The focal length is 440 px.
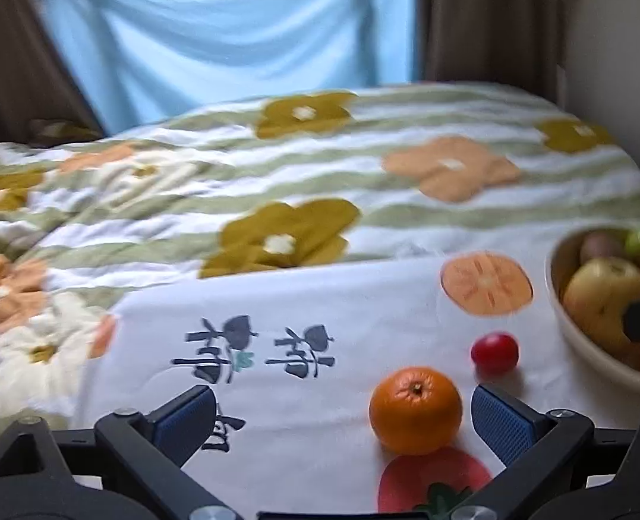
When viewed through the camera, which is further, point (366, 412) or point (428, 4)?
point (428, 4)

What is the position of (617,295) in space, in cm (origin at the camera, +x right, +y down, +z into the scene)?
(21.3, 2.2, 26.6)

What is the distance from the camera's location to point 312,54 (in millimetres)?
1490

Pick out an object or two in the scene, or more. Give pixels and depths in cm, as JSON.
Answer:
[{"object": "white cloth", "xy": [291, 412], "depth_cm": 30.0}]

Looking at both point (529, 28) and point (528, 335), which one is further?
point (529, 28)

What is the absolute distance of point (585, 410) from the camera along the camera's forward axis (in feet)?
0.866

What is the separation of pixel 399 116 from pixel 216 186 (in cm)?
50.4

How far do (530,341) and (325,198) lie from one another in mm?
579

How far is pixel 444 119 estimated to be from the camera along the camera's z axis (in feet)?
3.543

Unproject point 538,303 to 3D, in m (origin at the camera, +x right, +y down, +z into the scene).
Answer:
(0.189, 0.036, 0.350)

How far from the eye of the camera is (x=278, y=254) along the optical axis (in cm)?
75.0

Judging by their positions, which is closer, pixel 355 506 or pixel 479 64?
pixel 355 506

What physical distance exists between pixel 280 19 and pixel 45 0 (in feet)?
2.968

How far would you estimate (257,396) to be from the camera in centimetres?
31.4

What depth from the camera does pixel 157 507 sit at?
64mm

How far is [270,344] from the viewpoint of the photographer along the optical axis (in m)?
0.351

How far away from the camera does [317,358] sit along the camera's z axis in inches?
13.20

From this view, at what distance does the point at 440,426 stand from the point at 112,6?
5.462ft
